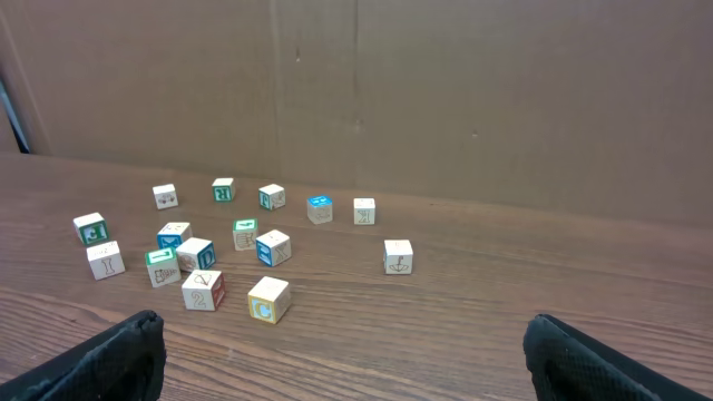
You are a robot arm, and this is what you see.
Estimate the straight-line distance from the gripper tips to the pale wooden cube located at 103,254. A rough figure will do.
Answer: The fingertips are 16 in from the pale wooden cube located at 103,254.
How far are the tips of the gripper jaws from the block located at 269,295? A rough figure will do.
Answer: 10 in from the fingertips.
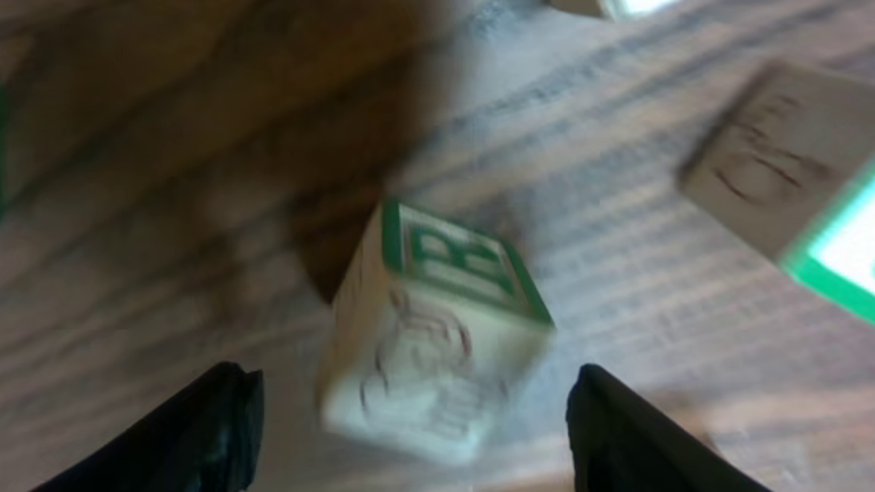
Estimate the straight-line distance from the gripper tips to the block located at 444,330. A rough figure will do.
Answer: The fingertips are 1 in from the block located at 444,330.
